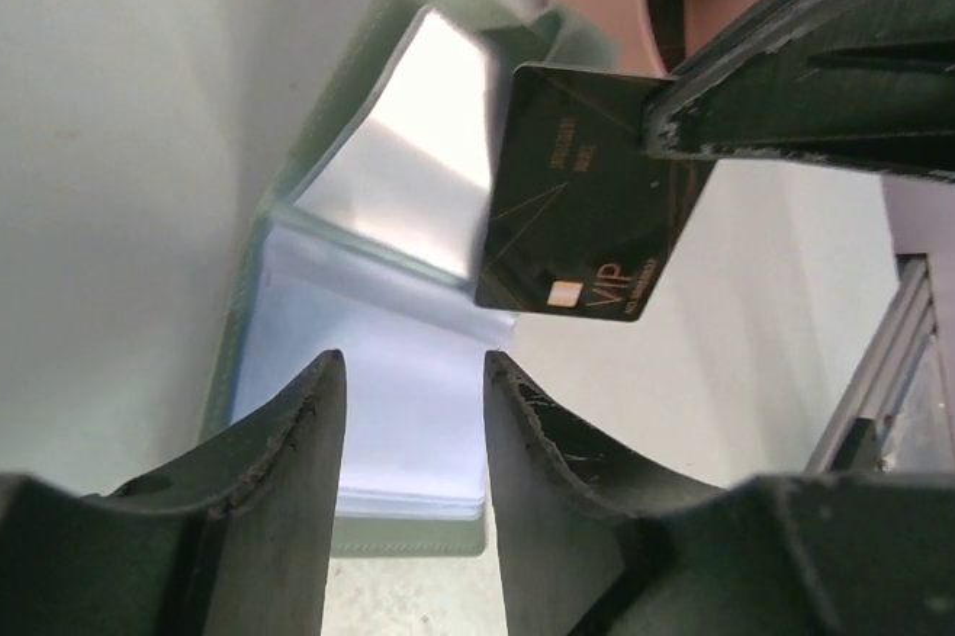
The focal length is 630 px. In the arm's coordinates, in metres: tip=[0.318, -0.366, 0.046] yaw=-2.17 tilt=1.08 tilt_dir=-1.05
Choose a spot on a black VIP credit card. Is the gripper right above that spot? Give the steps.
Black VIP credit card: pixel (594, 201)
Going straight down, the gripper lands at: (333, 356)
Gap right in the picture ~ 0.048 m
Gap up in the picture ~ 0.042 m
Picture right, in the arm's axes = (cos(yaw), sin(yaw)) = (cos(-2.17), sin(-2.17)) = (-0.564, -0.826)
Picture up, in the arm's axes = (-sin(yaw), cos(yaw)) = (0.826, -0.564)
Move = gap right * picture right + gap up * picture up = 0.048 * (-0.564, -0.826) + 0.042 * (0.826, -0.564) = (0.008, -0.063) m
Target = tip + move = (0.318, -0.366) + (0.008, -0.063) = (0.326, -0.429) m
Length of the move = sqrt(0.008**2 + (-0.063)**2) = 0.064 m
Lined up (within 0.02 m)? 0.064 >= 0.02, so no
